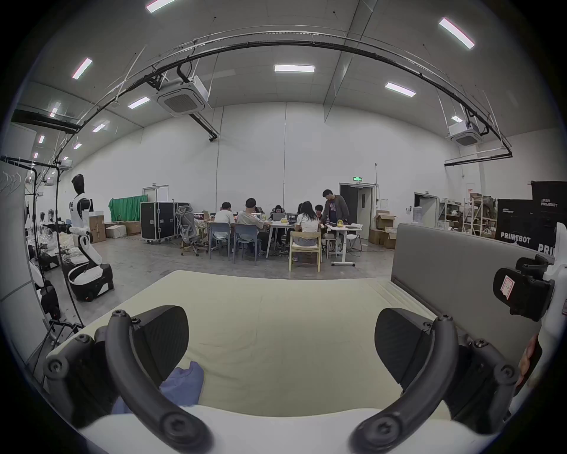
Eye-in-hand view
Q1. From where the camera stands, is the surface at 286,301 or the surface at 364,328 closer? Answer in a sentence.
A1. The nearer to the camera, of the surface at 286,301 and the surface at 364,328, is the surface at 364,328.

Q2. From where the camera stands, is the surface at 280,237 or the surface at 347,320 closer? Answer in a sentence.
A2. The nearer to the camera, of the surface at 280,237 and the surface at 347,320, is the surface at 347,320.

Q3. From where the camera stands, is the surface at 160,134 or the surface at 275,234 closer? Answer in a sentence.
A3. The nearer to the camera, of the surface at 160,134 and the surface at 275,234, is the surface at 275,234.

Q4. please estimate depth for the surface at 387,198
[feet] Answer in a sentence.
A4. The camera sees the surface at 387,198 at a depth of 19.4 ft.

